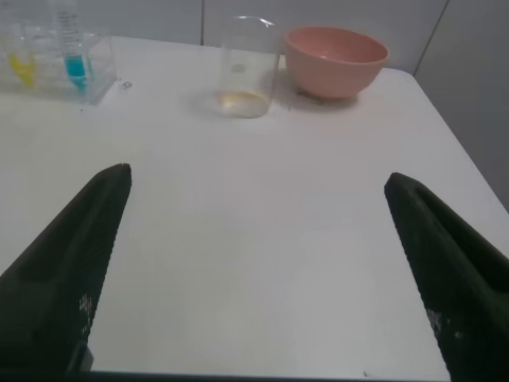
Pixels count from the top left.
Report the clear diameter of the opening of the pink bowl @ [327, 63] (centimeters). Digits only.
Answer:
14
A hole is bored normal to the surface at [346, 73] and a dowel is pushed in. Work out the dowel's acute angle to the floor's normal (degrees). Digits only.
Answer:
73
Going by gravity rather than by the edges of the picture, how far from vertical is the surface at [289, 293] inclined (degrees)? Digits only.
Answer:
90
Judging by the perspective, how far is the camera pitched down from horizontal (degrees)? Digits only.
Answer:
42
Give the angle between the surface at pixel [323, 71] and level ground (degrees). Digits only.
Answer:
72
